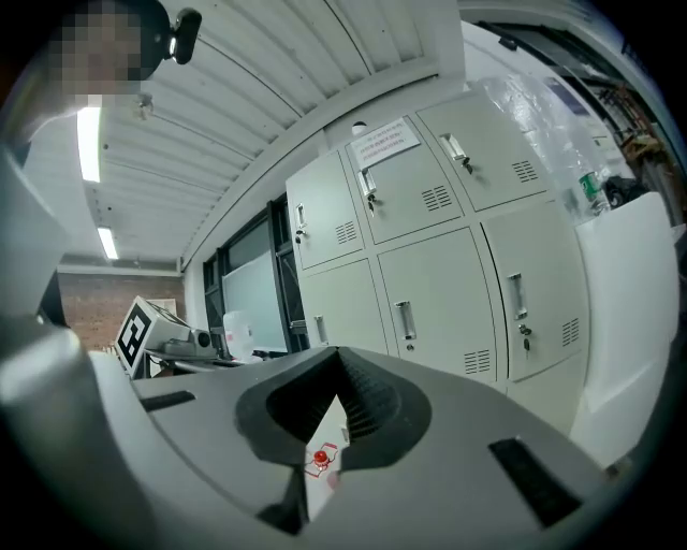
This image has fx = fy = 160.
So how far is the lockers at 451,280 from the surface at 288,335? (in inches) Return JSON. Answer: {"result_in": 62.6}
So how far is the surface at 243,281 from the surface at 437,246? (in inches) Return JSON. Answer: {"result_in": 101.8}
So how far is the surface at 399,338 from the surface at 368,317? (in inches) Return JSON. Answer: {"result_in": 4.3}
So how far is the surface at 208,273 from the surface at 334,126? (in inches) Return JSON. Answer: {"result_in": 147.8}
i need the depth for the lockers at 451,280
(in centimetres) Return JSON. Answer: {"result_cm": 36.6}
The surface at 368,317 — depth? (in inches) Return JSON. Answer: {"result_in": 18.6}
